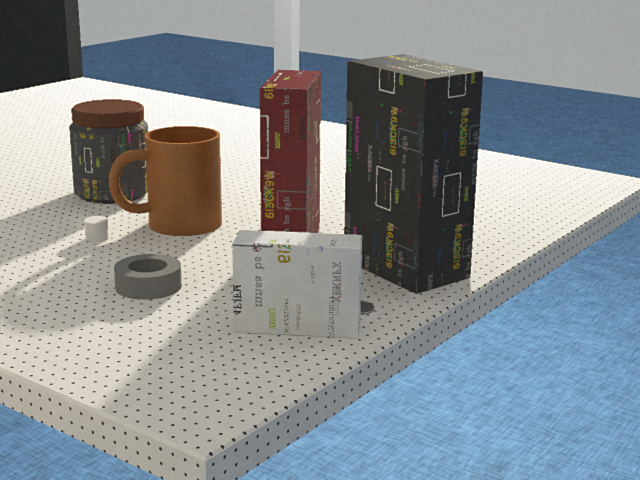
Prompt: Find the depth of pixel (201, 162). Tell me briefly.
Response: The distance from the camera to pixel (201, 162) is 978 mm.

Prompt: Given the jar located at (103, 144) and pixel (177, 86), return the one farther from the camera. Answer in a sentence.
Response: Of the jar located at (103, 144) and pixel (177, 86), the more remote from the camera is pixel (177, 86).

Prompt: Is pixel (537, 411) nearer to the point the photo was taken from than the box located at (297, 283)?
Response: nope

